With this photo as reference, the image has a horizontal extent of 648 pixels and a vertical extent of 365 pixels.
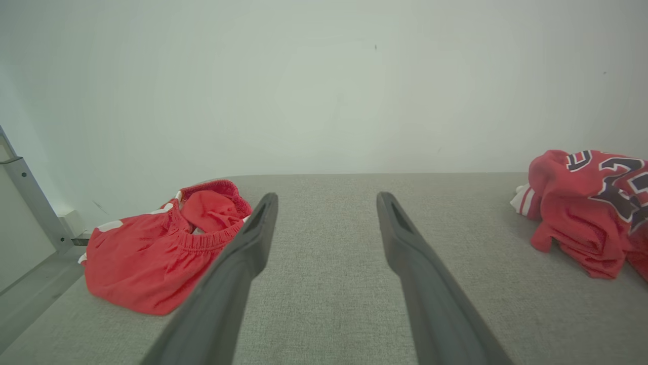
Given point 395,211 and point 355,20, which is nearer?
point 395,211

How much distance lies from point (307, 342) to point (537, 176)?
0.329 metres

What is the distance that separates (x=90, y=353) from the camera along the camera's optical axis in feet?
0.673

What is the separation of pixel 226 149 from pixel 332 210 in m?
0.431

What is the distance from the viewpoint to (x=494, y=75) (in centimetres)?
56.5

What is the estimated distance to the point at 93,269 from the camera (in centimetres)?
27.7

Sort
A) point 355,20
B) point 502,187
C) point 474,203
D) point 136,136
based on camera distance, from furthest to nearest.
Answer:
point 136,136 → point 355,20 → point 502,187 → point 474,203

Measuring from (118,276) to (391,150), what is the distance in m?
0.602

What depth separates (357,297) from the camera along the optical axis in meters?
0.238

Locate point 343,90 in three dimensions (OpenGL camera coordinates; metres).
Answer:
(0.050, 0.252, -0.592)

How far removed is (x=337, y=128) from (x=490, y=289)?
491mm

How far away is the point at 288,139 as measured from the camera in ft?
2.118

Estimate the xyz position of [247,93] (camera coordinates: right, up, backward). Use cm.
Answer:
(-18.8, 25.0, -60.0)

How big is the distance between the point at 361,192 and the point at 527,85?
529mm

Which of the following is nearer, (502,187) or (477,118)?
(502,187)

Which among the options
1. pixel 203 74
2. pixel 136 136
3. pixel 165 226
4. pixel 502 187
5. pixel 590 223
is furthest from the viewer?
pixel 136 136

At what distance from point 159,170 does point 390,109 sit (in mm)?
660

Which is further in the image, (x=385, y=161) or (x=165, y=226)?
(x=385, y=161)

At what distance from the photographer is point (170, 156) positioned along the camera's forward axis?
672 mm

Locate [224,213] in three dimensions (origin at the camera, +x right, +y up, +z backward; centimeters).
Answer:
(-13.9, -2.7, -34.0)

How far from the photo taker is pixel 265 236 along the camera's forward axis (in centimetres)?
8.7

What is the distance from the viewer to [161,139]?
65.2 centimetres

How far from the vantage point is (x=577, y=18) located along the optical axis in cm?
50.3
